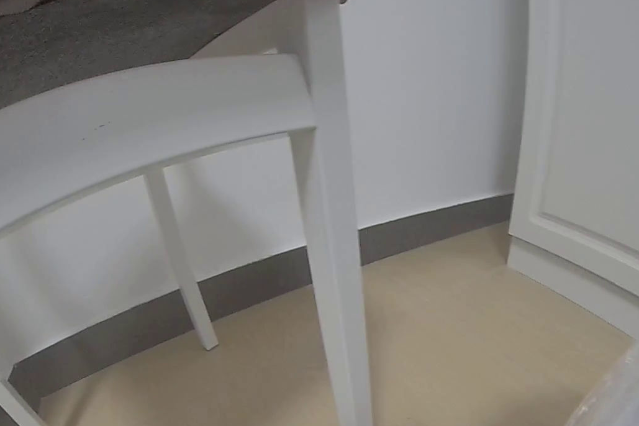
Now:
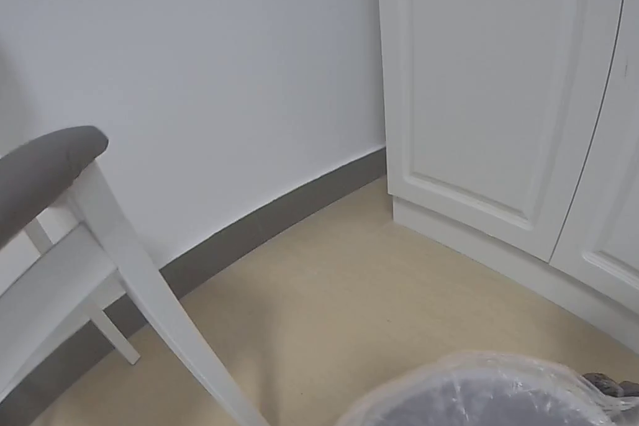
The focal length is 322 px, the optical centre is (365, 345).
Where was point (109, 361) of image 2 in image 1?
[183, 341]
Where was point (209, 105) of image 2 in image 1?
[351, 108]
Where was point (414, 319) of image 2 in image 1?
[536, 361]
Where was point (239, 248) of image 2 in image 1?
hidden
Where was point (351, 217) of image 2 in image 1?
[463, 255]
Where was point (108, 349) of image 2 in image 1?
[186, 328]
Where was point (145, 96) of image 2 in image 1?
hidden
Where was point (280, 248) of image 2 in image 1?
[388, 270]
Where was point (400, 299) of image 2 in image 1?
[520, 338]
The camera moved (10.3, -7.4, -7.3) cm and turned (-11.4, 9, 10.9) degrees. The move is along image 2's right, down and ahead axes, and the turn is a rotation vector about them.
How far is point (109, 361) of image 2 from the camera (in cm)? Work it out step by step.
Match in image 1: (183, 341)
Lens distortion: too large to triangulate
Depth by eye ≈ 58.9 cm
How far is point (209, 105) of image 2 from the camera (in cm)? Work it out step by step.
Match in image 1: (351, 108)
Lens distortion: too large to triangulate
Depth by eye ≈ 49.8 cm
